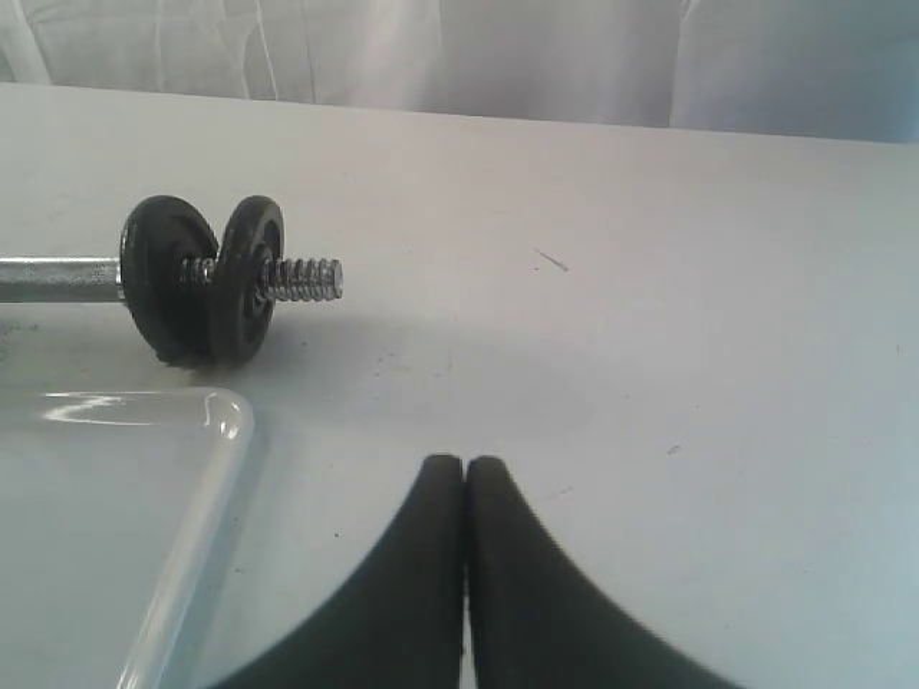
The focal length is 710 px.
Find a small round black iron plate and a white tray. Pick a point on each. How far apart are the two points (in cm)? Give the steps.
Small round black iron plate: pixel (164, 233), depth ≈ 34.9 cm
White tray: pixel (117, 481), depth ≈ 33.2 cm
Offset across the image ≈ 11.8 cm
Depth offset = 34.9 − 33.2 = 1.7 cm
Straight-line distance = √(offset across the image² + depth offset²) = √(11.8² + 1.7²) = 11.9 cm
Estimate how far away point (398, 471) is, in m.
0.33
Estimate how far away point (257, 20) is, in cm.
71.5
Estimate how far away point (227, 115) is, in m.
0.70
